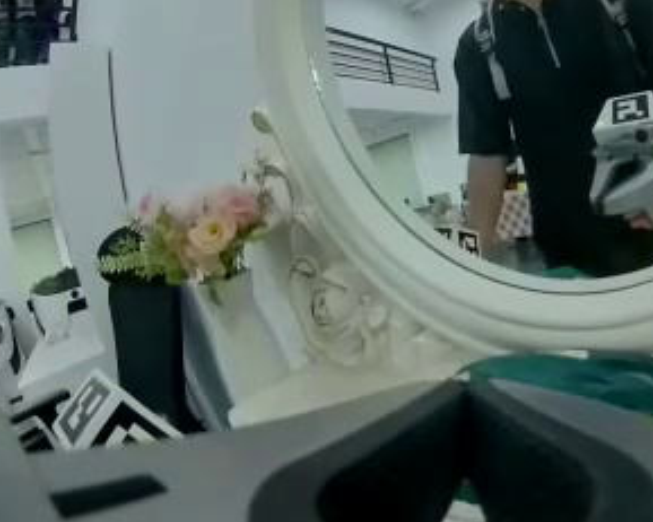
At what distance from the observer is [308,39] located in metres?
0.337

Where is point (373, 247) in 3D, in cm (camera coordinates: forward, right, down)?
(29.7, 4.0, -1.1)

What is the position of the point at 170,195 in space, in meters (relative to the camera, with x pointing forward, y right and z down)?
(0.384, -0.172, -0.066)

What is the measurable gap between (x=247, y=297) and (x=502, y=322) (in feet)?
1.133

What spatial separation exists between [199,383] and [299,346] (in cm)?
73.1

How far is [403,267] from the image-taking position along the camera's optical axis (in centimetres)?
28.0

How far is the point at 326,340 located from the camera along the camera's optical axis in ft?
1.378

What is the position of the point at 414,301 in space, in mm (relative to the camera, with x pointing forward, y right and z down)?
(282, 72, 35)

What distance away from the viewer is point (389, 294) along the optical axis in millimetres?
303

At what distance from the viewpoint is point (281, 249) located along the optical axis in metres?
0.461

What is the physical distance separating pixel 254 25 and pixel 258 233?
23.7cm

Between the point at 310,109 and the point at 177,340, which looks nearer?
the point at 310,109

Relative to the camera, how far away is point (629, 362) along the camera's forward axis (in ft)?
0.483

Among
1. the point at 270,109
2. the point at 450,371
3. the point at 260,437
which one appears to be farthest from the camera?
the point at 270,109

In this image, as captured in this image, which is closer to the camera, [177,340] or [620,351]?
[620,351]

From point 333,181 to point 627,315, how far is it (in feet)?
0.873

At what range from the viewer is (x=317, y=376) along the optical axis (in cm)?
45.7

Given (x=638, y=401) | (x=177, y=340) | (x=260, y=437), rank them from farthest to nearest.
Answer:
(x=177, y=340) > (x=638, y=401) > (x=260, y=437)

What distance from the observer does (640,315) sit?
14.7cm

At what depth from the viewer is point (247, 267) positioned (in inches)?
19.08

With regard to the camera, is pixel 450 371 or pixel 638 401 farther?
pixel 450 371

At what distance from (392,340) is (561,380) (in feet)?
0.634

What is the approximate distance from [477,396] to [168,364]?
0.994m
